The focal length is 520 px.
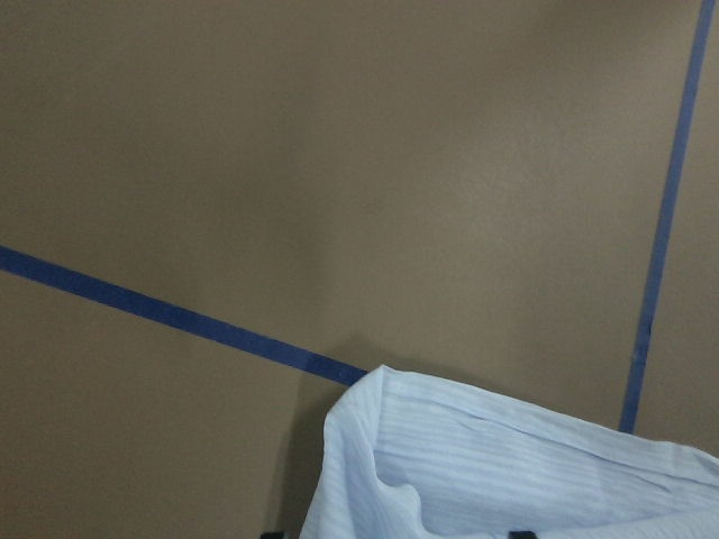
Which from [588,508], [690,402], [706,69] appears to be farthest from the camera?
[706,69]

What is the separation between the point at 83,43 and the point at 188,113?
59mm

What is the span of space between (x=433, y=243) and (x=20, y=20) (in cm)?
22.9

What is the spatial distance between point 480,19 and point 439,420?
23.0 centimetres

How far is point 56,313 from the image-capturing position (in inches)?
9.24

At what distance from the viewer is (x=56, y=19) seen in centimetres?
25.2

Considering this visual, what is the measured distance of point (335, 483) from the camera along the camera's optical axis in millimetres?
244

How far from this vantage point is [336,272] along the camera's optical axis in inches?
10.50

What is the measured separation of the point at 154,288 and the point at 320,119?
0.120 metres

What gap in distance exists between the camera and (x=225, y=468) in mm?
243

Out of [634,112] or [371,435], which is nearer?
[371,435]

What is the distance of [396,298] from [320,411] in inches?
2.70

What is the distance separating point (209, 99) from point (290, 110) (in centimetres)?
4.1

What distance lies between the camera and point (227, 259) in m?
0.255

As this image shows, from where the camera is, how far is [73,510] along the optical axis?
226 millimetres

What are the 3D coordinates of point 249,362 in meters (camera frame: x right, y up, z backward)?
(-0.053, -0.043, -0.251)

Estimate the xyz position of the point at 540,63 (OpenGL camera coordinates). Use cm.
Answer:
(10.8, 12.5, -31.2)

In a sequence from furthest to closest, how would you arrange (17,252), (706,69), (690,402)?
(706,69) → (690,402) → (17,252)

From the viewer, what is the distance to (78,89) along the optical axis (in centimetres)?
25.0

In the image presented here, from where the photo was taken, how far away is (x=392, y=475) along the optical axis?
25.7 centimetres

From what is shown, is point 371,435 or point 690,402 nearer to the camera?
point 371,435

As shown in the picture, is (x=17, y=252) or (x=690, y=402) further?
(x=690, y=402)

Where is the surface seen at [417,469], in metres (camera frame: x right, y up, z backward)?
(0.029, -0.099, -0.261)
